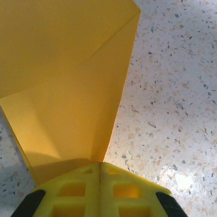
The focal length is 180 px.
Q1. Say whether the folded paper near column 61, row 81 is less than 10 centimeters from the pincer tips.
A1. Yes

